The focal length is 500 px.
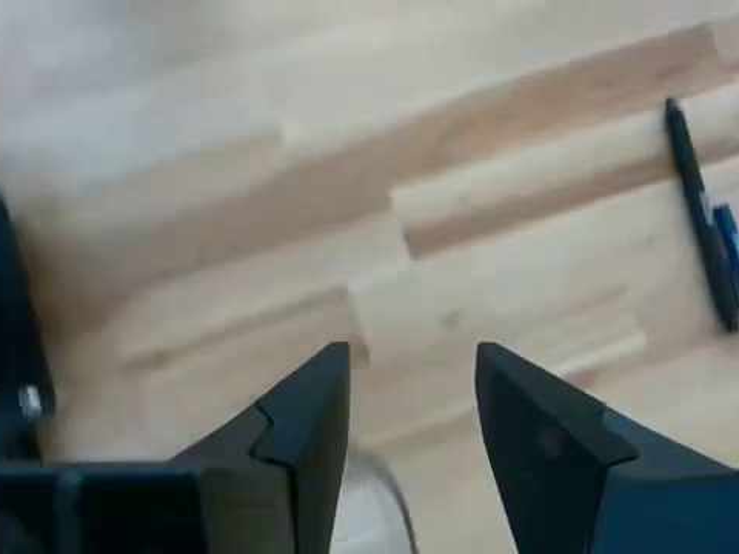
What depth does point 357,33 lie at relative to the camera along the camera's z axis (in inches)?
11.81

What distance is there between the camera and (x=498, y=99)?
0.297m

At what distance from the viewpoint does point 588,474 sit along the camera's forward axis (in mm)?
62

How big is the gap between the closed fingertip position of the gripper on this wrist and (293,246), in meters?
0.182

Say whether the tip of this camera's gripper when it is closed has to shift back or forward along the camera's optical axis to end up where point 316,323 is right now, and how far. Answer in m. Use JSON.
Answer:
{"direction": "forward", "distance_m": 0.165}

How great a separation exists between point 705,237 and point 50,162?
378 mm

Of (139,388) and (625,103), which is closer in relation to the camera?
(139,388)

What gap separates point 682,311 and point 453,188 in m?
0.150

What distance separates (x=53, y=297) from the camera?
27.1cm

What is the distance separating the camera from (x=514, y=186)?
289 millimetres

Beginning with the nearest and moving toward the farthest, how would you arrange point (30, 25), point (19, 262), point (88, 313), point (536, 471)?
point (536, 471) < point (19, 262) < point (88, 313) < point (30, 25)

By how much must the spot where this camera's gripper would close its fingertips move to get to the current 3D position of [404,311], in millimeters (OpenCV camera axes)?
(8, -1, 167)

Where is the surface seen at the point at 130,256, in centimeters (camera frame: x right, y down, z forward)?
(-13.2, -1.1, 27.5)

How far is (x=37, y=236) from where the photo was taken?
27.5cm

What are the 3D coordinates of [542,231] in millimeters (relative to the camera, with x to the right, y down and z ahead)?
(100, -26, 286)

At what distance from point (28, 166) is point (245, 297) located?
0.144 m

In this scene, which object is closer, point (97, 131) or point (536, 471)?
point (536, 471)

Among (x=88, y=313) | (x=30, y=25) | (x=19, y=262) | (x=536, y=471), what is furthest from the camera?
(x=30, y=25)

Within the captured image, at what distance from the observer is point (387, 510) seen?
0.857ft

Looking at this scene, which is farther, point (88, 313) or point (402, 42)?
point (402, 42)

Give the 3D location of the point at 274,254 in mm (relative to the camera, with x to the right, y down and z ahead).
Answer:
(-53, -12, 278)

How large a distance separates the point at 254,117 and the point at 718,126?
0.917ft

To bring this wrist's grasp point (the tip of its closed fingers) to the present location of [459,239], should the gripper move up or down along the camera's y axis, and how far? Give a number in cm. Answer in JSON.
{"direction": "up", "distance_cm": 4.1}

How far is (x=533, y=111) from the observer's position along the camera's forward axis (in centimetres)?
29.7

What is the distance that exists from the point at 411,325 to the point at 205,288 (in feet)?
0.377

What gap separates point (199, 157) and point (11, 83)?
0.117 meters

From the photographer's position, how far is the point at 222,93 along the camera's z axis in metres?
0.291
